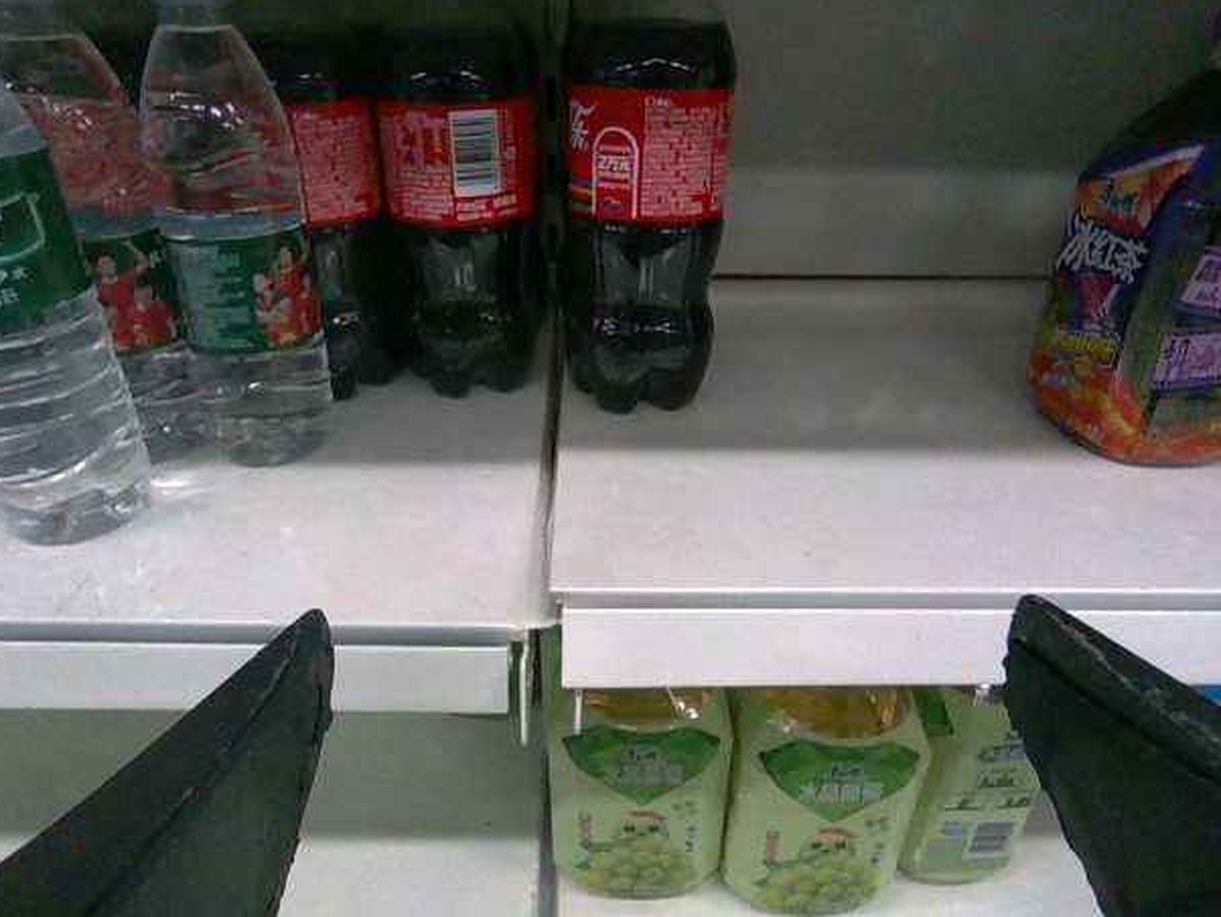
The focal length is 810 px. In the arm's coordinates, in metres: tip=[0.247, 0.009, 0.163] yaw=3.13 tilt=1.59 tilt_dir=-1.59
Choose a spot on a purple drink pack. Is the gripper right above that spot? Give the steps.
Purple drink pack: pixel (1140, 299)
Going straight down, the gripper lands: below the picture
Gap right in the picture ~ 0.234 m
Gap up in the picture ~ 0.273 m
Picture right, in the arm's axes = (cos(yaw), sin(yaw)) = (cos(3.13), sin(3.13)) = (-1.000, 0.012)
Picture up, in the arm's axes = (-sin(yaw), cos(yaw)) = (-0.012, -1.000)
Move = gap right * picture right + gap up * picture up = 0.234 * (-1.000, 0.012) + 0.273 * (-0.012, -1.000) = (-0.237, -0.270) m
New position = tip + move = (0.247, 0.009) + (-0.237, -0.270) = (0.010, -0.261) m
Distance to move = sqrt((-0.237)**2 + (-0.270)**2) = 0.359 m
Lined up (within 0.02 m)? 0.359 >= 0.02, so no
